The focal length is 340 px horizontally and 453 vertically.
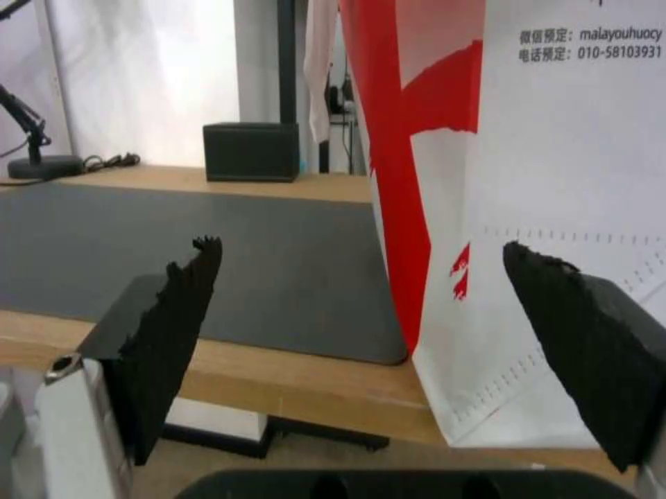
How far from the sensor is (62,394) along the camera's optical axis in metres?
0.068

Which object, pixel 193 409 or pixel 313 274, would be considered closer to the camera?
pixel 313 274

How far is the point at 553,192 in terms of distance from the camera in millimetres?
155

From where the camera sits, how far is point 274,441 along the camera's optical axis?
4.262ft

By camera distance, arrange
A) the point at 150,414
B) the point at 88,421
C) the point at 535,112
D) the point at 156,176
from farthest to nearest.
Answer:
the point at 156,176 → the point at 535,112 → the point at 150,414 → the point at 88,421

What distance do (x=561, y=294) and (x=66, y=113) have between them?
124.4 centimetres

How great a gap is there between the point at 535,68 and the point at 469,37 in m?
0.030

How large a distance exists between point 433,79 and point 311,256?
26.7 cm

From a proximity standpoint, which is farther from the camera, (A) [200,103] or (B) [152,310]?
(A) [200,103]

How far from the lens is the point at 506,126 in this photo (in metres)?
0.152

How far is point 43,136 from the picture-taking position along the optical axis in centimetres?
82.4

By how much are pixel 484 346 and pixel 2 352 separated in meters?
0.373

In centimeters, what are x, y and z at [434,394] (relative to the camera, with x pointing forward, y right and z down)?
(19.2, 5.8, 6.3)

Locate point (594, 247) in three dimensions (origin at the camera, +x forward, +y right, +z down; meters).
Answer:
(0.157, 0.123, -0.001)

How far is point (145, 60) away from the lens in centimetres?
90.3

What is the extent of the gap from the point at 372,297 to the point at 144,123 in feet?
2.948

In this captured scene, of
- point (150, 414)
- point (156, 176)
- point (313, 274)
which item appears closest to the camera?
point (150, 414)

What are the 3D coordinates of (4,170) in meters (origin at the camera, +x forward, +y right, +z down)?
(1.014, -1.000, -0.180)

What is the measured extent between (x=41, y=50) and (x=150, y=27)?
31.3 centimetres

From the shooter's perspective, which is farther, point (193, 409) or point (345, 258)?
point (193, 409)

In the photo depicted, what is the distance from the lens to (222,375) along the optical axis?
0.234 metres

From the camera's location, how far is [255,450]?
4.062 feet

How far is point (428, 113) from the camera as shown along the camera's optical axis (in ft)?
0.534
